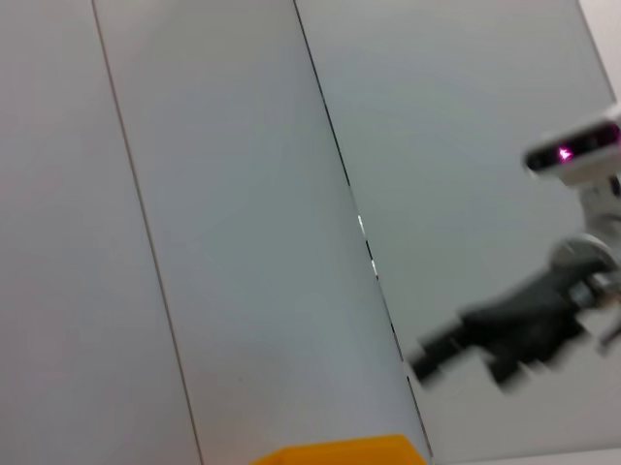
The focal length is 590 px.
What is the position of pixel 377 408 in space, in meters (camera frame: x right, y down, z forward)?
(0.108, 0.254, 0.867)

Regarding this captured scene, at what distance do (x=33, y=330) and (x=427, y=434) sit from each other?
61.6 cm

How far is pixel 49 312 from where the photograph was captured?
56.9cm

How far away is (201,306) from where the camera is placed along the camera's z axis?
695mm

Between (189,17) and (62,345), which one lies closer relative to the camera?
(62,345)

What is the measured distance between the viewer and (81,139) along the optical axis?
650 mm

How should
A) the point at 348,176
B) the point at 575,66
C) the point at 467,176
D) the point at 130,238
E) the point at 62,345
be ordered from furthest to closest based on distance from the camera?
the point at 348,176 → the point at 467,176 → the point at 575,66 → the point at 130,238 → the point at 62,345

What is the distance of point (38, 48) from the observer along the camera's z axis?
648 millimetres

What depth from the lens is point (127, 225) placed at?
2.160 feet

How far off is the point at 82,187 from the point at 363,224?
479 millimetres

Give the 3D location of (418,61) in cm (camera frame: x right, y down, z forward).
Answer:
(17.4, -26.4, 90.0)

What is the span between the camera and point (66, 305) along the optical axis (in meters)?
0.58

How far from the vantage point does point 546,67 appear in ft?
2.57

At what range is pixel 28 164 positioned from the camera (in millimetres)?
600

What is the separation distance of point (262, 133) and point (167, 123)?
0.17m

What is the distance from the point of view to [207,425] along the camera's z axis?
0.65 m

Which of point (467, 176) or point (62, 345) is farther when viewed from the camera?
point (467, 176)

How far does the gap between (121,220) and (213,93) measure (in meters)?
0.26

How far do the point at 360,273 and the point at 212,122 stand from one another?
0.33m

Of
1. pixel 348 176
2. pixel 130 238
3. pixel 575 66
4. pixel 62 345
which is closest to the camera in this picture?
pixel 62 345

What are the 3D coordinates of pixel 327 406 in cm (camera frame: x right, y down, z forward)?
(3.2, 23.0, 79.5)

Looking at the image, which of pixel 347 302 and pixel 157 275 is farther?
pixel 347 302

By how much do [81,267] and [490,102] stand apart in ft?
1.91
